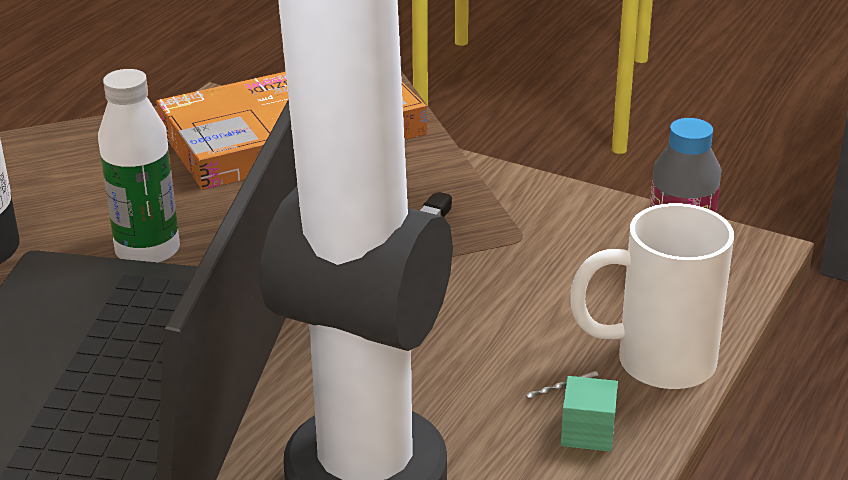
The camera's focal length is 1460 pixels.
distance camera to the block at [589, 413] = 90.5 centimetres
the laptop at [113, 343] depth estimate = 99.3 centimetres
the plug at [438, 204] distance from lens = 113.6 centimetres
depth order the spot at [65, 126] vs the spot at [419, 369] - farther = the spot at [65, 126]
depth to the bottle at [137, 171] = 105.0 centimetres
